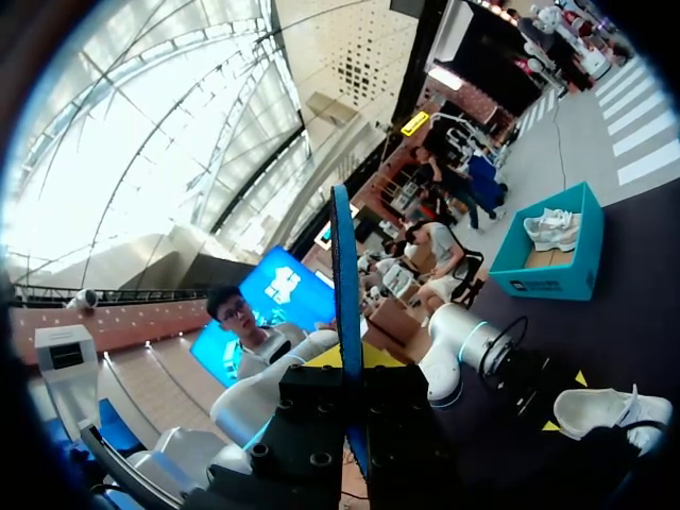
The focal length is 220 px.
Relative to the camera, the point at (481,122) sits at a depth of 4.73 meters.
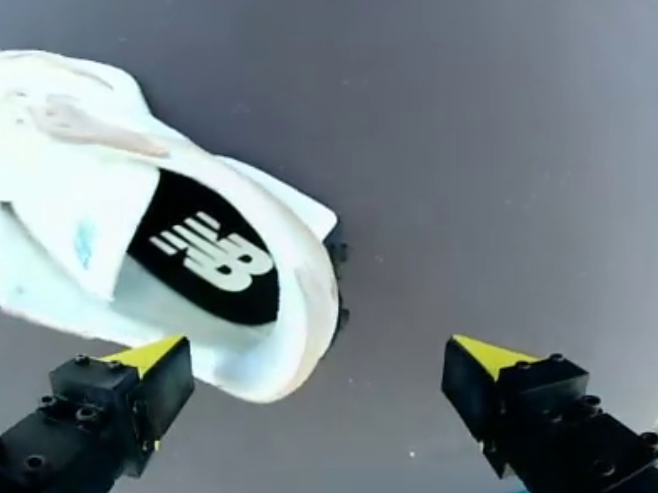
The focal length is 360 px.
Relative to the camera, the point at (196,492) sits at a depth of 0.24 meters.
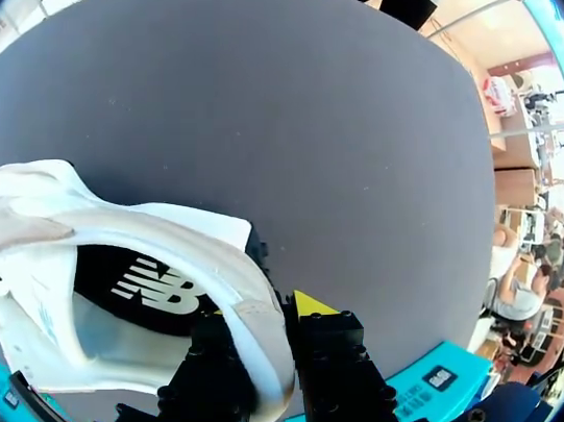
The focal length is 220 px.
Relative to the camera, the heel collar @ (260,340) sits at a depth of 0.07 meters.
